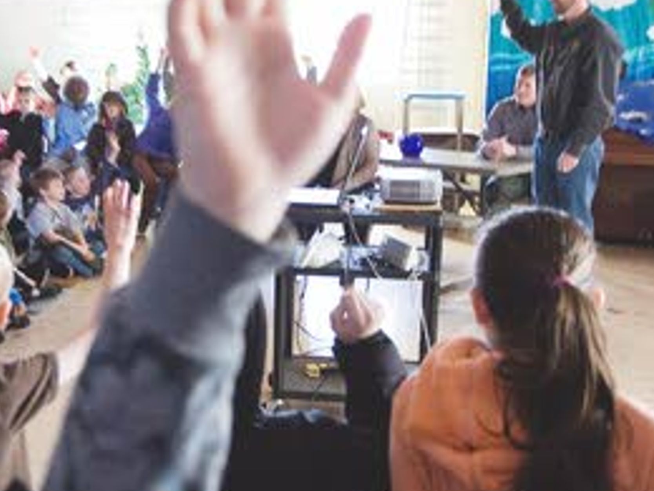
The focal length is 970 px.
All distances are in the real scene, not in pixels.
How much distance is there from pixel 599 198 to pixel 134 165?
340 centimetres

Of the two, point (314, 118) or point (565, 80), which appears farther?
point (565, 80)

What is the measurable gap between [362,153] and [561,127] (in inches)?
37.9

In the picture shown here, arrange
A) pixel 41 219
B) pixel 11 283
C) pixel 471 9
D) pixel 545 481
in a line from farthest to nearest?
pixel 471 9
pixel 41 219
pixel 11 283
pixel 545 481

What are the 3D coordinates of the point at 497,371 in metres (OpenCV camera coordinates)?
(0.21, 0.16, 1.24)

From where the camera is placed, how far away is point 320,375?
3.79 metres

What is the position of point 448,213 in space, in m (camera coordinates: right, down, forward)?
(0.80, -0.22, 6.62)

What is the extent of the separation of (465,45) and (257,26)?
8697 mm

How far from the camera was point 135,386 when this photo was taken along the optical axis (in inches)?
15.5

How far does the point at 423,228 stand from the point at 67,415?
11.9 ft

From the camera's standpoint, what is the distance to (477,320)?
1.36m

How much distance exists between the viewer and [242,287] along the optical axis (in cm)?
40

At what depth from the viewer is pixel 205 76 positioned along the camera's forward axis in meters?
0.41

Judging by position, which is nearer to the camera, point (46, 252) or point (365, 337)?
point (365, 337)

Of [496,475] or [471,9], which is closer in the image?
[496,475]

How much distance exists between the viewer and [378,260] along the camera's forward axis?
381cm

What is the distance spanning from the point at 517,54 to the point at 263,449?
6960 mm

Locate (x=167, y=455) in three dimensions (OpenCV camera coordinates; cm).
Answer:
(-7, 9, 40)

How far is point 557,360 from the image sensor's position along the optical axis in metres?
1.21

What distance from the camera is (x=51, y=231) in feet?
18.2

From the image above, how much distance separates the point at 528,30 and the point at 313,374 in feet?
7.34

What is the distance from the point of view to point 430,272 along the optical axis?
3.90 m

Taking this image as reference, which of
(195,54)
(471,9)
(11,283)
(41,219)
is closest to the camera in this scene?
(195,54)
